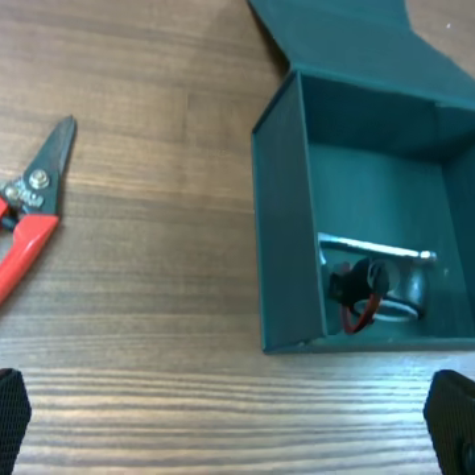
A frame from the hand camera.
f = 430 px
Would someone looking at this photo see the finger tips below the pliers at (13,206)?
Yes.

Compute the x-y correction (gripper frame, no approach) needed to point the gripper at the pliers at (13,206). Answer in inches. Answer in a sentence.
The alignment correction needed for the pliers at (13,206) in gripper coordinates is 5.4 inches to the left and 1.1 inches down.

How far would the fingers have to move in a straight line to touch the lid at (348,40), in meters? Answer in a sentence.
Measured from the fingertips, the lid at (348,40) is 0.353 meters away.

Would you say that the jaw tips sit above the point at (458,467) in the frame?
Yes.

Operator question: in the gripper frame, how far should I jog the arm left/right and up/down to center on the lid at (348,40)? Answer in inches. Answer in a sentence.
The alignment correction needed for the lid at (348,40) in gripper coordinates is 4.0 inches to the right and 2.5 inches up.

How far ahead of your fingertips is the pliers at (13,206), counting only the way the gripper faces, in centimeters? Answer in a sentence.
Moving straight along its axis, the tool tip reaches the level of the pliers at (13,206) after 17.9 centimeters.

